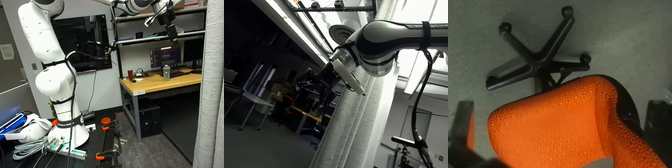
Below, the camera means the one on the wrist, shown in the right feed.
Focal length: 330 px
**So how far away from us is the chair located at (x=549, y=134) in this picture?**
1.30 m.

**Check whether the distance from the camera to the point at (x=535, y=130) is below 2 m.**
Yes.

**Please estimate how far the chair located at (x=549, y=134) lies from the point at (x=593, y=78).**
0.27 m.

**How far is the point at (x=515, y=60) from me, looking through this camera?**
1.80 m.

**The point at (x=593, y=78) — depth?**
1.29 m.

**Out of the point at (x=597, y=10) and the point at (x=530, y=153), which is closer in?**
The point at (x=530, y=153).

